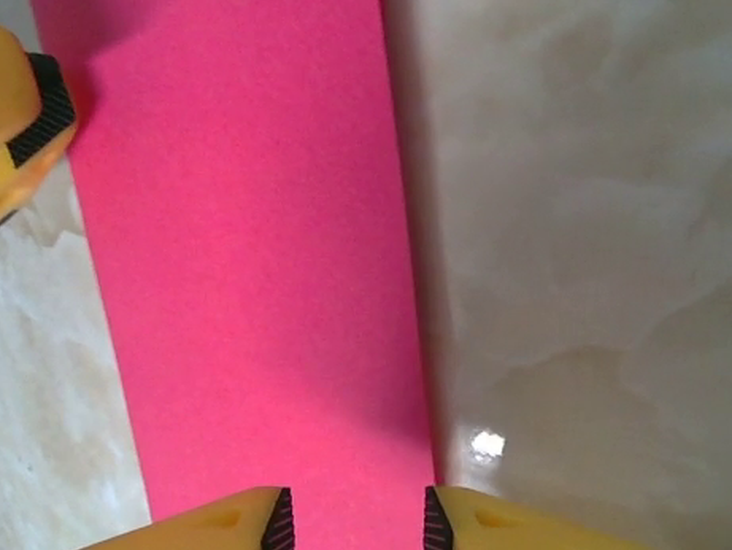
Along the tool's pointing axis, how far past the tip is the pink sheet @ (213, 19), in millimetres?
Answer: Approximately 52 millimeters
How much lateral travel brings the tool tip in line with the pink sheet, in millimetres?
Answer: 26 millimeters to the left
Which way in the onboard image, up or down, gets the tool pointing at the pink sheet?
Answer: Up
